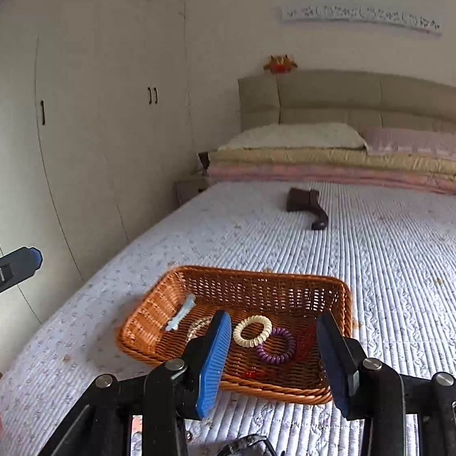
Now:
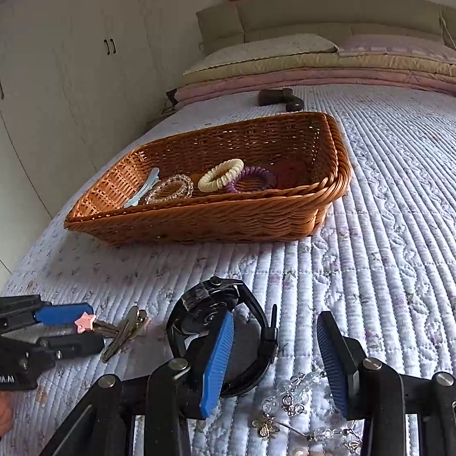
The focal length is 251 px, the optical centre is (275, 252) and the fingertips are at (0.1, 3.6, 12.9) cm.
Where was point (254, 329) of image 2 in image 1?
out of view
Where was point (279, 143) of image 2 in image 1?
[302, 300]
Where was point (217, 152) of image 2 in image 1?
[249, 295]
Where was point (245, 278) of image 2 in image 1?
[265, 423]
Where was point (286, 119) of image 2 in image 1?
[311, 281]
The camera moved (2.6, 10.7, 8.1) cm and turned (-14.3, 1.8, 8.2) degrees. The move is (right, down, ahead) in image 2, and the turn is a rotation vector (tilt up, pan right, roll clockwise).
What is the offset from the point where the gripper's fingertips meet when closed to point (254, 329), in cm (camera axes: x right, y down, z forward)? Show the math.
Same point in image 1: out of view, so can't triangulate
Depth by eye ~ 15.8 cm
Right of the camera ~ -1.3 cm
Down from the camera ~ 5.0 cm
Offset = (right, down, depth) - fingertips = (-1.3, 5.0, 15.8) - (0.1, 3.6, 12.9) = (-1.4, 1.4, 2.9) cm
Is that point where the fingertips would close? no
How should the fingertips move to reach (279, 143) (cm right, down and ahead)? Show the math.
Same point in image 1: (302, 300)
Lens distortion: too large to triangulate
Depth by eye ~ 28.6 cm
Right of the camera ~ 0.5 cm
Down from the camera ~ -13.4 cm
Offset = (right, down, depth) - fingertips = (0.5, -13.4, 28.6) - (0.1, 3.6, 12.9) = (0.4, -17.0, 15.7) cm
Is that point where the fingertips would close? no
